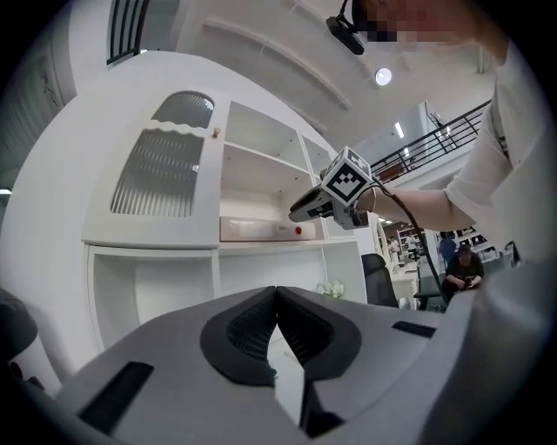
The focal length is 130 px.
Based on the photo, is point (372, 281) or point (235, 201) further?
point (372, 281)

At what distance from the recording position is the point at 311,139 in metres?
0.689

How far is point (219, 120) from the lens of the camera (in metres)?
0.346

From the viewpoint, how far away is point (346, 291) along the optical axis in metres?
0.655

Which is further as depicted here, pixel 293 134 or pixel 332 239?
pixel 293 134

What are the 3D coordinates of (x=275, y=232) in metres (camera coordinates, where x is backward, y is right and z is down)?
(-0.349, -0.005, 0.025)

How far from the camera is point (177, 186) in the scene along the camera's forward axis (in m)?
0.235

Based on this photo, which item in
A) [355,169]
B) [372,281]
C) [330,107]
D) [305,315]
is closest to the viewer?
[305,315]

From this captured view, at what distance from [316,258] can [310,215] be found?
57.6 centimetres

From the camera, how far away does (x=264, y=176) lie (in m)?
0.533

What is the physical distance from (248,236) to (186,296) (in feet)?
1.045

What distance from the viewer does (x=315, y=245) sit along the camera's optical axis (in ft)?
1.619

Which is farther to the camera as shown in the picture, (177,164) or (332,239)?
(332,239)

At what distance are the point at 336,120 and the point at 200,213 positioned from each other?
19.325 ft

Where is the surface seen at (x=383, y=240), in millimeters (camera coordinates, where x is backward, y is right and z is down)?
(-1819, 1748, 285)

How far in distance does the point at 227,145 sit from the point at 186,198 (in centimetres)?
22.2

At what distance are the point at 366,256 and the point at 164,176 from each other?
4.317 feet

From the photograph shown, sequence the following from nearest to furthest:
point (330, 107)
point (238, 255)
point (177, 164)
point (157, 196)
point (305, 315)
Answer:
point (305, 315), point (157, 196), point (177, 164), point (238, 255), point (330, 107)

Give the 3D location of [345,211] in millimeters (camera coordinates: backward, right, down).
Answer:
(-234, 131, -22)

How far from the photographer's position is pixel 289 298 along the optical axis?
0.087 m

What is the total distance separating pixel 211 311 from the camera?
0.067 meters

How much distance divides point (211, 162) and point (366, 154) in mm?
6416

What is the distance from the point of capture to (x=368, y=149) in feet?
14.336
